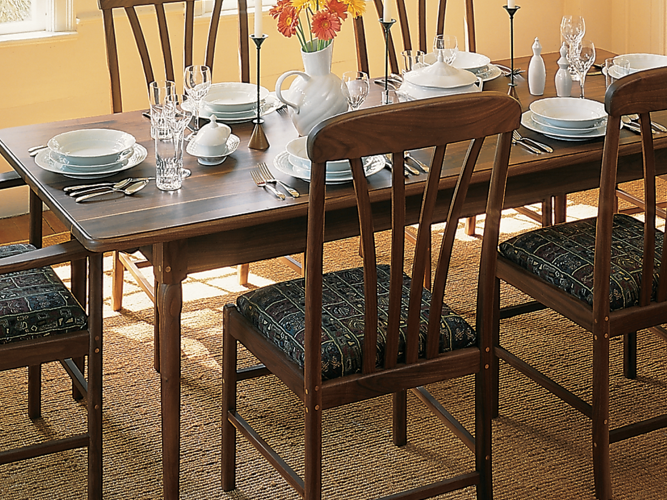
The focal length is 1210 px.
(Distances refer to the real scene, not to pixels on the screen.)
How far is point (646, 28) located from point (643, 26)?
0.9 inches

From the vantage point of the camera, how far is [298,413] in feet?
10.9

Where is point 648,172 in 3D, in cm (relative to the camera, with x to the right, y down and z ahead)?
(70, -17, 268)

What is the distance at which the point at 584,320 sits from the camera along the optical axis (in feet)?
9.41

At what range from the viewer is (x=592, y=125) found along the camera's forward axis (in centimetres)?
309

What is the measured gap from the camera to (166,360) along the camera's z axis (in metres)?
2.65

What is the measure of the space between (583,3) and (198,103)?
3.09 metres

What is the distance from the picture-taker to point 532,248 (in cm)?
305

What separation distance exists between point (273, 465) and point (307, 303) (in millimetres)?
501

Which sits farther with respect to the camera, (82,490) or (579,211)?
(579,211)

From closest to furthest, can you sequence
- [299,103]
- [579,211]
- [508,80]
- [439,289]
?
1. [439,289]
2. [299,103]
3. [508,80]
4. [579,211]

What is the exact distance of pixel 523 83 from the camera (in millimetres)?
3672

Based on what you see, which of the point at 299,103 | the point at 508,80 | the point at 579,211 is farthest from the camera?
the point at 579,211

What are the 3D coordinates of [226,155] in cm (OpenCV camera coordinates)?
(-27, -24, 302)

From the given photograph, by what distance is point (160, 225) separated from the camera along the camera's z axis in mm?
2571

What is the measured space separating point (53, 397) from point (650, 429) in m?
1.64

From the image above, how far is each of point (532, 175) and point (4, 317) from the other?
51.9 inches

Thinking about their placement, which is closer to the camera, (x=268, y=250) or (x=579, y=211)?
(x=268, y=250)

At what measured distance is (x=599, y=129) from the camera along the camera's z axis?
122 inches

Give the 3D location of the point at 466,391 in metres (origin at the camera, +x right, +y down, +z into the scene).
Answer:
(0.38, 0.40, 3.41)

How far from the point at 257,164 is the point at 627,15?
3.30 metres

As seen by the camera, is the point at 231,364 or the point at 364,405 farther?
the point at 364,405

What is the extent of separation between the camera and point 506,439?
10.5 ft
